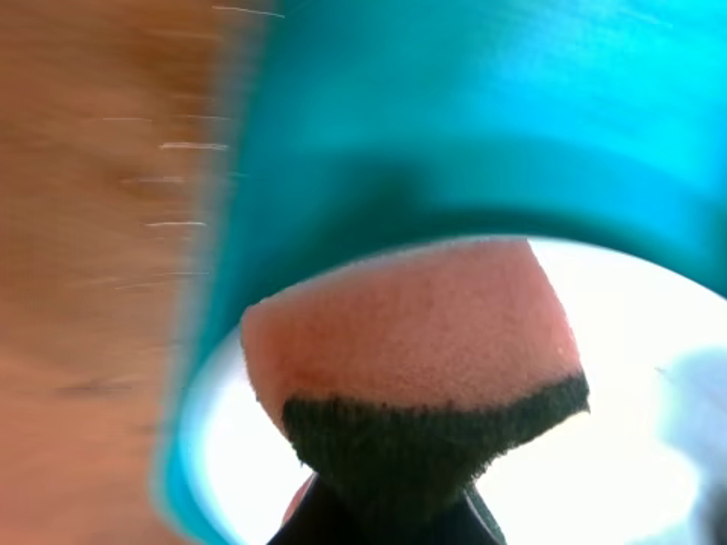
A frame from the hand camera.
From where the picture was taken, the surface at (680, 486) is about 17 cm away.
Of the surface at (436, 121) and the light blue plate seen at (624, 453), the more distant from the viewpoint is the light blue plate seen at (624, 453).
The light blue plate seen at (624, 453) and the surface at (665, 513) are 4 cm apart.
Of the two, the surface at (76, 124) and the surface at (68, 521), the one nearest the camera is the surface at (76, 124).
The surface at (190, 58) is at a depth of 12 cm.
In this photo, of the surface at (665, 513) and the surface at (470, 438), the more distant one is the surface at (665, 513).
